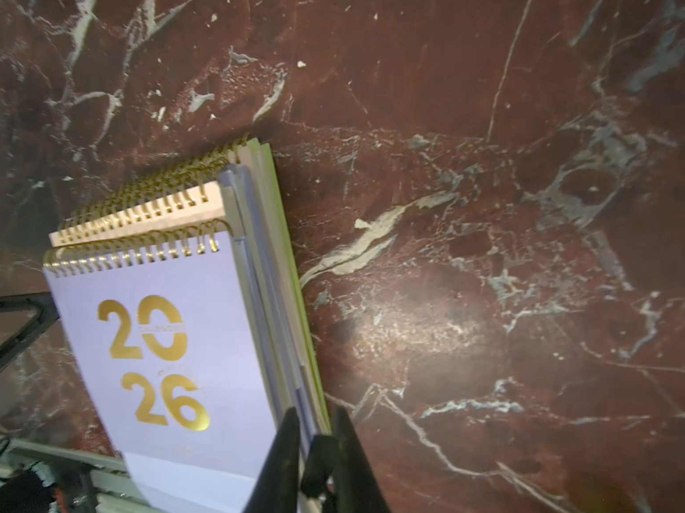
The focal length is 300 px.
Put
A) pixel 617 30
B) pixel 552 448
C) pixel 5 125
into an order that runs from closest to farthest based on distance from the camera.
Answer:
pixel 617 30
pixel 552 448
pixel 5 125

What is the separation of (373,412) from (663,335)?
15.7cm

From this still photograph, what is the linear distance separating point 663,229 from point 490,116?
3.55 inches

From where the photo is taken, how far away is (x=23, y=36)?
10.03 inches

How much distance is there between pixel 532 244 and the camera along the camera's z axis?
0.167 m

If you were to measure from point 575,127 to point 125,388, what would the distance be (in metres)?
0.288

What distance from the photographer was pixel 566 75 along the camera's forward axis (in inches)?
5.91

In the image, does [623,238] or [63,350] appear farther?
[63,350]

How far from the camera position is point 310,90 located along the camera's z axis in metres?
0.186

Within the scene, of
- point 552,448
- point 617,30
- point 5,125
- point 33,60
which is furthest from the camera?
point 5,125

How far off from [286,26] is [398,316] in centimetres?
18.5

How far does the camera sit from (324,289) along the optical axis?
8.18 inches

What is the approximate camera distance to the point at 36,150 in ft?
0.911

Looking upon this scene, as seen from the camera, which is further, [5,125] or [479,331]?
[5,125]

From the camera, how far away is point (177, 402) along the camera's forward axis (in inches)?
6.81

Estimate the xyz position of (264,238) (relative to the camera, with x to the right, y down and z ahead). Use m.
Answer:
(-0.048, -0.010, 0.177)

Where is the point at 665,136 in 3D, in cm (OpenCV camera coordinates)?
(14.0, -4.9, 14.5)

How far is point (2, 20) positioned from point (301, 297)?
39.8cm

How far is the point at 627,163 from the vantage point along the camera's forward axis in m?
0.150

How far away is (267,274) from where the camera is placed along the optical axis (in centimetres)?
17.4

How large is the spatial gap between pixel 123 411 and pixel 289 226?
0.162m

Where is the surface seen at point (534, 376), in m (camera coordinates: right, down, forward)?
(0.106, 0.062, 0.179)

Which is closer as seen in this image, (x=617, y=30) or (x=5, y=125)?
(x=617, y=30)
